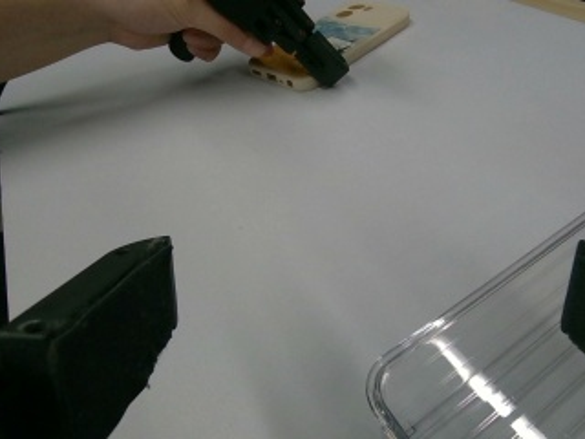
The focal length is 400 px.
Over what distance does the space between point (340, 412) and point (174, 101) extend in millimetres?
304

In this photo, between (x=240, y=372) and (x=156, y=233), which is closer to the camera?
(x=240, y=372)

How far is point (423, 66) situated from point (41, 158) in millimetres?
329

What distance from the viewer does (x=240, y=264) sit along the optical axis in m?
0.229

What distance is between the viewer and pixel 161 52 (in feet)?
1.479

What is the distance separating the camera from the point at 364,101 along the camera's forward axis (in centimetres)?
31.1

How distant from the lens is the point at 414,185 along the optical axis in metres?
0.241

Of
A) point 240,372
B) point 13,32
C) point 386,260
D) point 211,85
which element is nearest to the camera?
point 240,372

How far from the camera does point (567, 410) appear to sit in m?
0.145

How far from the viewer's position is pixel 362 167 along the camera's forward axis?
0.262 m

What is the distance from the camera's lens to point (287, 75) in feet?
1.126

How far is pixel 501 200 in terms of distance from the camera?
0.220 m

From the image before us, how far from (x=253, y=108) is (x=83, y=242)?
16.3cm

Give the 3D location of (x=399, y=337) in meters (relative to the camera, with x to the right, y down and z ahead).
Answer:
(0.050, 0.055, 0.180)

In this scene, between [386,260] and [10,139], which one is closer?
[386,260]

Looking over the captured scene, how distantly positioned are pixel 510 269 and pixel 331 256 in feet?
0.300

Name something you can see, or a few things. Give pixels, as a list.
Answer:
- clear plastic tray [562,337]

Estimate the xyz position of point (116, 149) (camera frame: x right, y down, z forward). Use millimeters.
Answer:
(-142, -57, 335)
